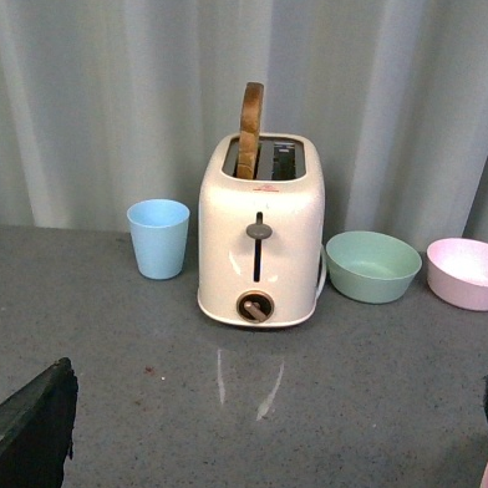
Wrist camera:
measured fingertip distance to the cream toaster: 377 millimetres
